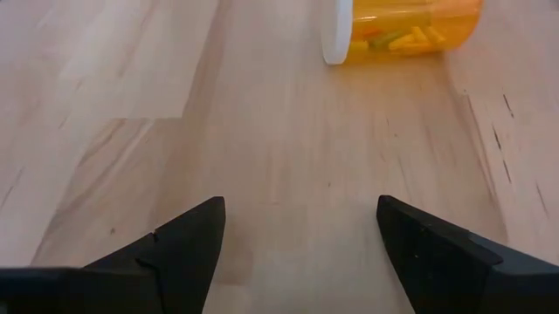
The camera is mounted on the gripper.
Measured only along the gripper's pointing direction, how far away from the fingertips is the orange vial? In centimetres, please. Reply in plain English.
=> Roughly 6.0 centimetres ahead of the tips.
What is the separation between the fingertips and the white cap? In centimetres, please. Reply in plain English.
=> It's 8.8 centimetres.
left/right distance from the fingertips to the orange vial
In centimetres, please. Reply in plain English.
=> 3.8 centimetres to the right, approximately.
